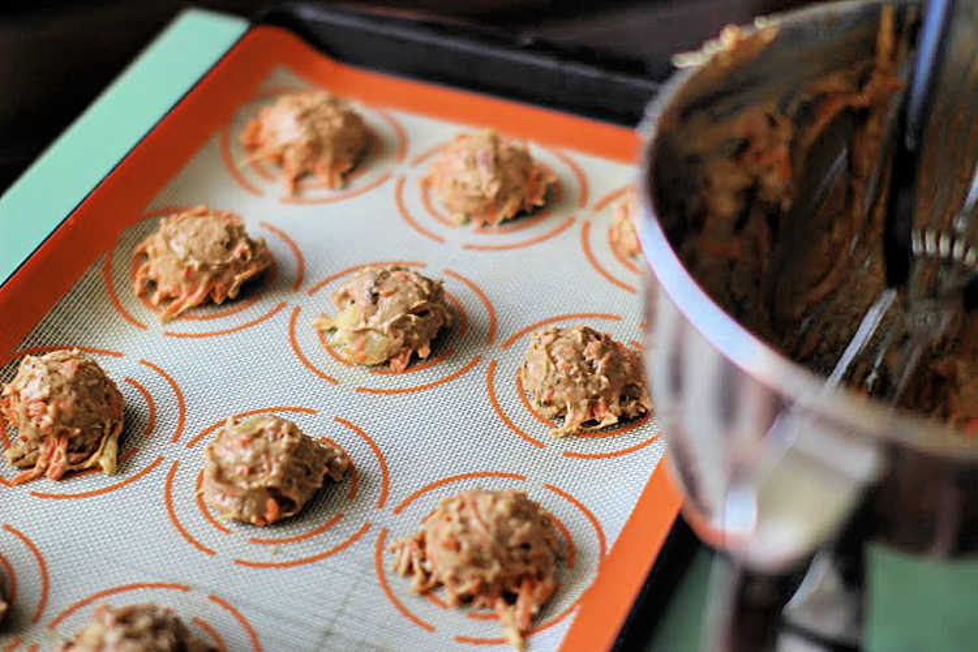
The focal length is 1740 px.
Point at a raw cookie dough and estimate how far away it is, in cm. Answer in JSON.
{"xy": [266, 470], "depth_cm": 53.1}
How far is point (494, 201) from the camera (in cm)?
63.0
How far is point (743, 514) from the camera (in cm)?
39.0
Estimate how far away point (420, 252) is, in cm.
62.5
